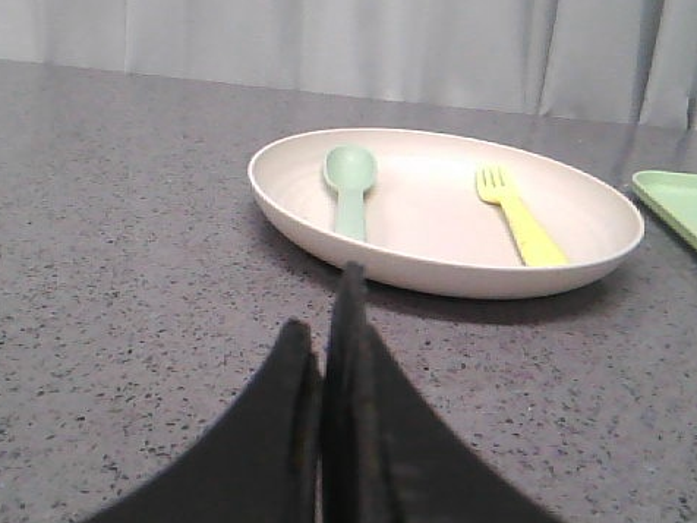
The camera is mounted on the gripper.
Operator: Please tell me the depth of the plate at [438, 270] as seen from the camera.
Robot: 0.323 meters
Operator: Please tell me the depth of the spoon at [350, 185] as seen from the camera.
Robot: 0.447 meters
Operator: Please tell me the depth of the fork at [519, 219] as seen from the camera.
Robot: 0.429 meters
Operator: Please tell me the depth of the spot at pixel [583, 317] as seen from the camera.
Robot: 0.356 meters
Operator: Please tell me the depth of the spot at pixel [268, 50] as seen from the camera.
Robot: 0.728 meters
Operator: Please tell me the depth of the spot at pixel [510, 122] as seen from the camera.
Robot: 0.725 meters
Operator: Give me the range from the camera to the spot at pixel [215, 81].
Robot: 0.743 meters
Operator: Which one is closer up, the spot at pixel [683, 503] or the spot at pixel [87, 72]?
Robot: The spot at pixel [683, 503]
